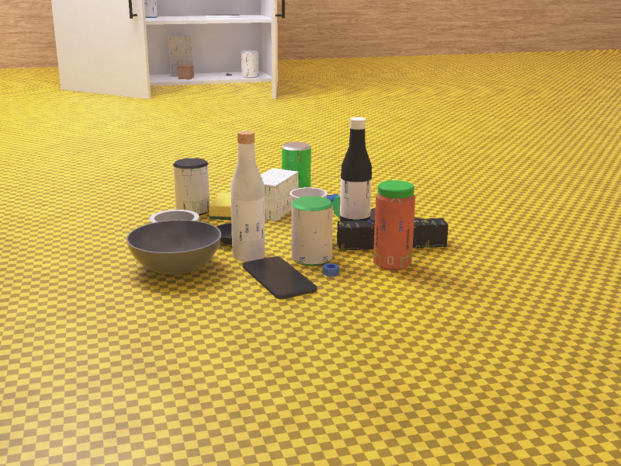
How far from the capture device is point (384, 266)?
1310 millimetres

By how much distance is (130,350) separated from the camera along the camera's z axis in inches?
41.13

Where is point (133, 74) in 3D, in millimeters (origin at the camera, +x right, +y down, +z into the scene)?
(-667, -600, 2812)

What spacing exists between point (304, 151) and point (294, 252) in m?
0.374

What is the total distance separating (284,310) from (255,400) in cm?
25.3

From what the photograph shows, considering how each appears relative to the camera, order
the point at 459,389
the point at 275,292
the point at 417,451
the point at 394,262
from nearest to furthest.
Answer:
the point at 417,451
the point at 459,389
the point at 275,292
the point at 394,262

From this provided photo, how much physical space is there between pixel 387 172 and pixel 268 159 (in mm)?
335

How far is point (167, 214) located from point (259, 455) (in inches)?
28.60

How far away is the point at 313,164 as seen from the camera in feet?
6.479

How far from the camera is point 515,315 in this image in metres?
1.154

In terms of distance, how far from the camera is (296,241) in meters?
1.324

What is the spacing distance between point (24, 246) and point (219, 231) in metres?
0.391

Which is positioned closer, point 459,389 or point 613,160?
point 459,389

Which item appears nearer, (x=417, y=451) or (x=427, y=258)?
(x=417, y=451)

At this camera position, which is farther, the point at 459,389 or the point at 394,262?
the point at 394,262

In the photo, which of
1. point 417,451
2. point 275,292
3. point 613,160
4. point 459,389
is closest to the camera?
point 417,451

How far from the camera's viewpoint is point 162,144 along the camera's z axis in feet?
7.122

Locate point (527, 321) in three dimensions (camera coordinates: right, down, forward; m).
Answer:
(0.331, 0.135, 1.135)

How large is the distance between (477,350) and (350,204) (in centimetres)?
47.3

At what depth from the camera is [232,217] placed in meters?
1.335

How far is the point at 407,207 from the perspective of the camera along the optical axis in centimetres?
127.3

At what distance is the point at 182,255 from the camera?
1233 millimetres

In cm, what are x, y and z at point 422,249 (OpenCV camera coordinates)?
(21.2, 3.2, 140.9)
